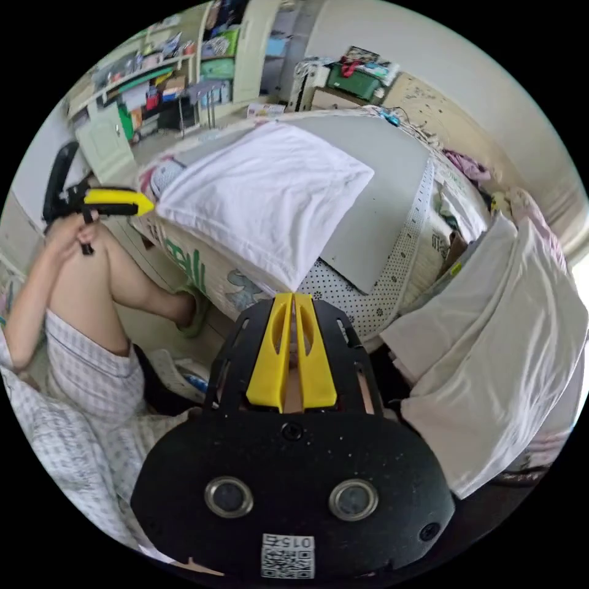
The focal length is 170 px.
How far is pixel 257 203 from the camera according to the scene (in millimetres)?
221

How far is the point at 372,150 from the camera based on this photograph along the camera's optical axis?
0.42m

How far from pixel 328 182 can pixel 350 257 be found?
0.484 ft

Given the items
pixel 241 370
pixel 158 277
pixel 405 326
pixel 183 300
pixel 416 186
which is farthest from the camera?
pixel 158 277

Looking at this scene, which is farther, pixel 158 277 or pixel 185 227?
pixel 158 277

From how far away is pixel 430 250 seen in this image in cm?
32.3

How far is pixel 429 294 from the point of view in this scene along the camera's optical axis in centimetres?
24.6

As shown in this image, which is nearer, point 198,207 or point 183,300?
point 198,207

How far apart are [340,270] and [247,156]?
26.2cm

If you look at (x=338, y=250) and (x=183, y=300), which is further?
(x=183, y=300)

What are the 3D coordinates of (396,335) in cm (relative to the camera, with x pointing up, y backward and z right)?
(-5.2, -21.0, 13.7)

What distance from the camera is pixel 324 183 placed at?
0.26m

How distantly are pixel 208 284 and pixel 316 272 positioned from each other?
23.5 centimetres

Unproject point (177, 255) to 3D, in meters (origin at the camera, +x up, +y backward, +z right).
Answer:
(0.095, -0.328, -0.266)

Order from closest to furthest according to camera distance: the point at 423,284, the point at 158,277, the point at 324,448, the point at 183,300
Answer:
the point at 324,448 → the point at 423,284 → the point at 183,300 → the point at 158,277

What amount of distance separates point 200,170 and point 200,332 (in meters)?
0.67

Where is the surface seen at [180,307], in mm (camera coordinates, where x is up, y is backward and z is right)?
(-38, -579, -441)

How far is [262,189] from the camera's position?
228 millimetres

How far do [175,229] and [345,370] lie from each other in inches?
14.29

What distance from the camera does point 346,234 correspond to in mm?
255

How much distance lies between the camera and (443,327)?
18.0cm

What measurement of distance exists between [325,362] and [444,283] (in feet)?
0.98

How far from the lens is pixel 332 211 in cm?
24.3
